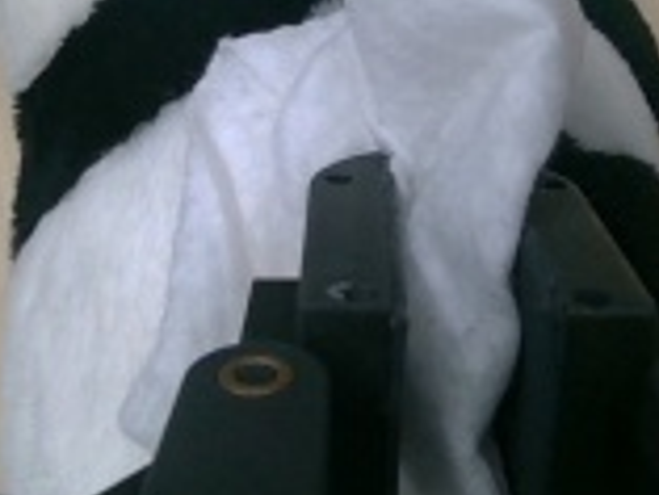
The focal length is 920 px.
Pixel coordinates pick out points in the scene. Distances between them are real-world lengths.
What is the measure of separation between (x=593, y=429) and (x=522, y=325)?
0.01m

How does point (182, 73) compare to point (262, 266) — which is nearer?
point (262, 266)

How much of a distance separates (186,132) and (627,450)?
7.7 cm

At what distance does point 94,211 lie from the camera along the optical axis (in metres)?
0.14

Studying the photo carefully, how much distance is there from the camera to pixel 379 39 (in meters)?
0.10

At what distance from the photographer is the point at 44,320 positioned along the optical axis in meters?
0.14

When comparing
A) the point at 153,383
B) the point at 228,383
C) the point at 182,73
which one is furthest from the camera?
the point at 182,73

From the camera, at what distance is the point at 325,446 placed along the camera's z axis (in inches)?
2.50

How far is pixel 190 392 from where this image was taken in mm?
69

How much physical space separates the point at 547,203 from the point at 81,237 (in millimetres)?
76

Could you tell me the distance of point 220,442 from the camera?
0.06 metres

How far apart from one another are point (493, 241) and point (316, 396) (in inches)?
1.13

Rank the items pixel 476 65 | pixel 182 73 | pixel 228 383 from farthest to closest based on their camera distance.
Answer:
pixel 182 73 → pixel 476 65 → pixel 228 383

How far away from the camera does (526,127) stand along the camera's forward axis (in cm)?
8.9

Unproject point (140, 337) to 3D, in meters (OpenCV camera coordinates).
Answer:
(-0.025, 0.012, 0.126)

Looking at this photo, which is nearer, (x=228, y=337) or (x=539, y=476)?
(x=539, y=476)

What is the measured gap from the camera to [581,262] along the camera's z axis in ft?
0.27

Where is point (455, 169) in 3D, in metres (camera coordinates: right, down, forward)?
(0.013, -0.008, 0.093)

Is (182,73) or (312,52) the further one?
(182,73)

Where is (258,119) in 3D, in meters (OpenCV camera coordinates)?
(-0.009, -0.017, 0.122)

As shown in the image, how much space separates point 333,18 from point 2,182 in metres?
0.17

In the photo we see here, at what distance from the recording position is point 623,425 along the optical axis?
0.08 m
